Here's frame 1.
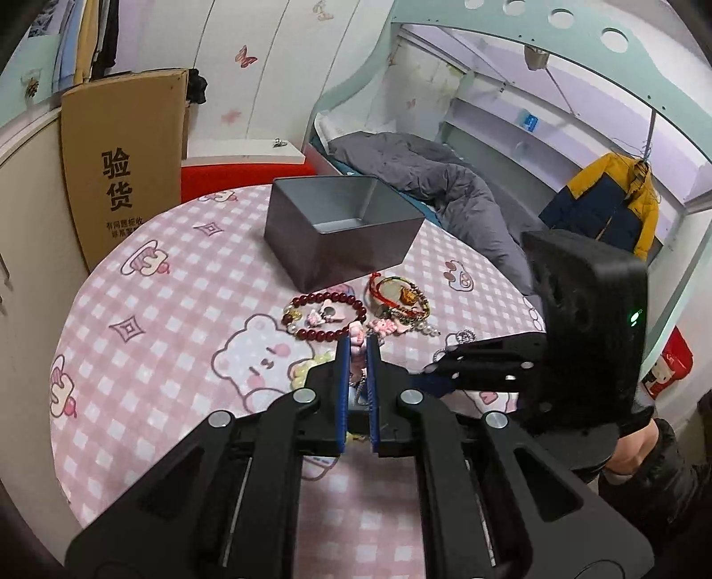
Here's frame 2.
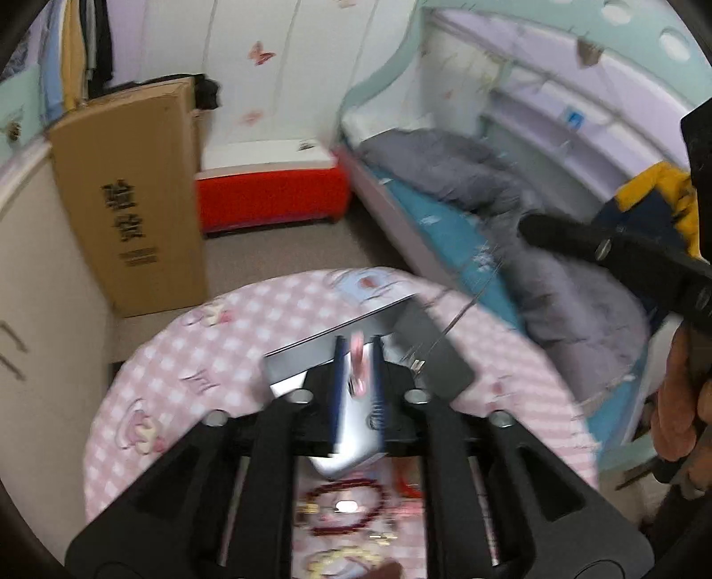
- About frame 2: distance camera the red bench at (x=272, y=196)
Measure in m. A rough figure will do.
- 1.19 m
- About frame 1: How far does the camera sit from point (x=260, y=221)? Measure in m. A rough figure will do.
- 0.30 m
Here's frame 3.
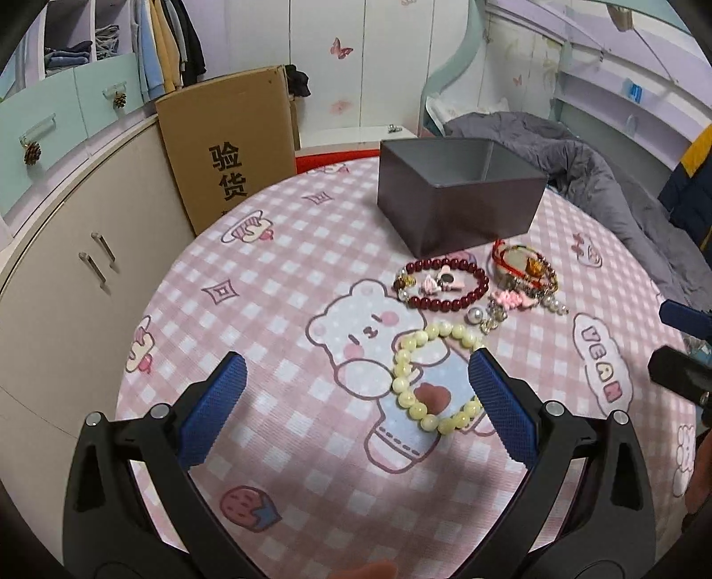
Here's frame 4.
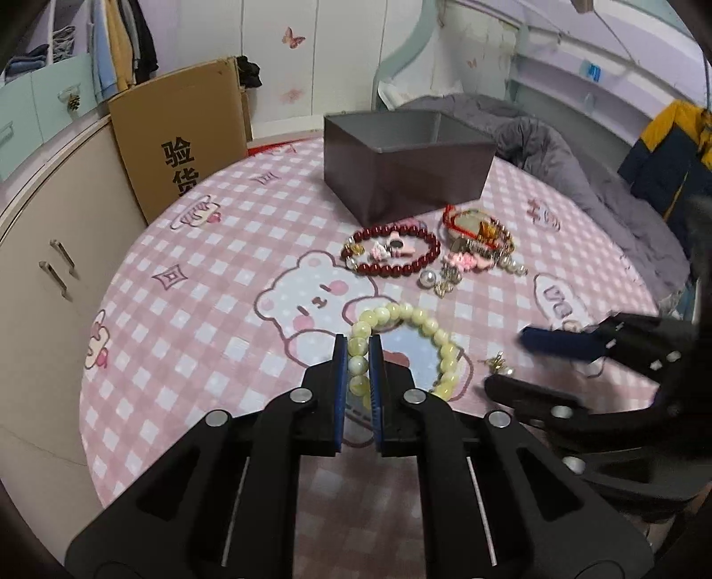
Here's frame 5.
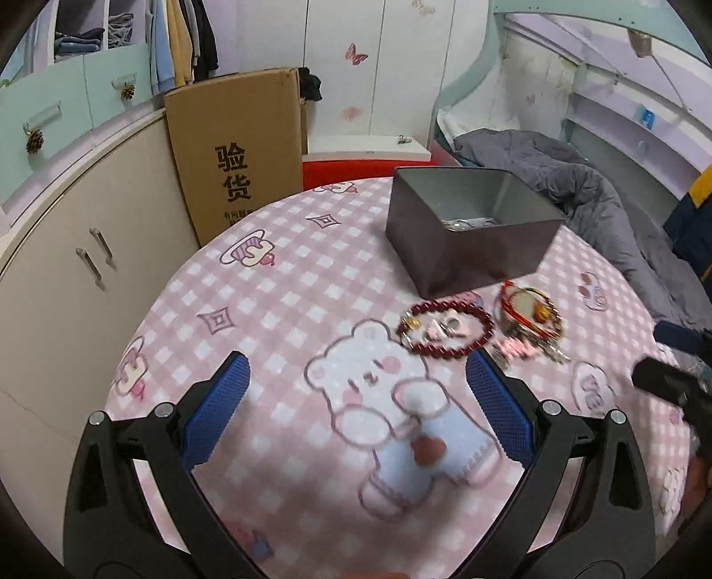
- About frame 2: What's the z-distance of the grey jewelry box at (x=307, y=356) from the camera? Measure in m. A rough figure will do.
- 0.18 m
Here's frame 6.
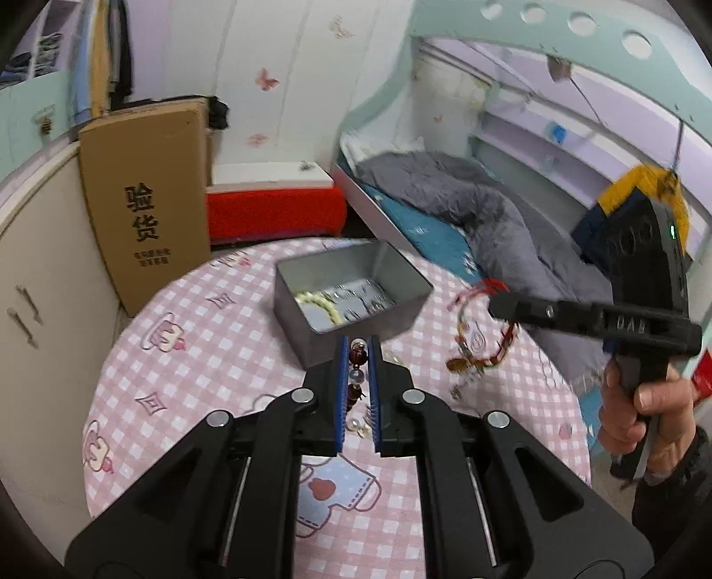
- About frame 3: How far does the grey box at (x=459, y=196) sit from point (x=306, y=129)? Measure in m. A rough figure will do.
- 1.48 m
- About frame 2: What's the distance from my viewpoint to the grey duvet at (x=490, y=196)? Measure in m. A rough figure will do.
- 0.99 m
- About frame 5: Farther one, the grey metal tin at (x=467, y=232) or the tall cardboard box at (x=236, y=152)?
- the tall cardboard box
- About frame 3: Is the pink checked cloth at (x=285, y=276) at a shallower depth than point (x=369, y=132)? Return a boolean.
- true
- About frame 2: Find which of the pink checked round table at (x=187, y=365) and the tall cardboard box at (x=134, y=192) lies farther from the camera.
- the tall cardboard box
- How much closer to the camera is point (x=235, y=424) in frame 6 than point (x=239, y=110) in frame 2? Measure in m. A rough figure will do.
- 1.03 m
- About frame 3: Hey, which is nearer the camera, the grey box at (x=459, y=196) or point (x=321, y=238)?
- the grey box at (x=459, y=196)
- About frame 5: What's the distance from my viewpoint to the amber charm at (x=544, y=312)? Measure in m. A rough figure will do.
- 0.19 m
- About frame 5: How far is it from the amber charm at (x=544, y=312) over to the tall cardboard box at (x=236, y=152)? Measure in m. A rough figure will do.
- 0.90 m
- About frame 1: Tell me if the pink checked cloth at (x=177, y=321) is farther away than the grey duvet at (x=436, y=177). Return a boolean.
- false
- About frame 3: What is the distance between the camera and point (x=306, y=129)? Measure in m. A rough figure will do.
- 1.39 m
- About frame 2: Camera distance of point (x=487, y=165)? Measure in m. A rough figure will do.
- 1.29 m
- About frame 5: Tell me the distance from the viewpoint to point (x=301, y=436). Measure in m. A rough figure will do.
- 0.13 m
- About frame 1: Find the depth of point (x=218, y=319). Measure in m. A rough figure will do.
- 0.19 m
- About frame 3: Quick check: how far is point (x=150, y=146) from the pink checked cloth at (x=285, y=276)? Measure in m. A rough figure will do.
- 0.83 m
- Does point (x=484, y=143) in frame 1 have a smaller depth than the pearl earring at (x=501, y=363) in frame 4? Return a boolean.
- false
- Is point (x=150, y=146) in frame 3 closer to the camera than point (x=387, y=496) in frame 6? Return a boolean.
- false
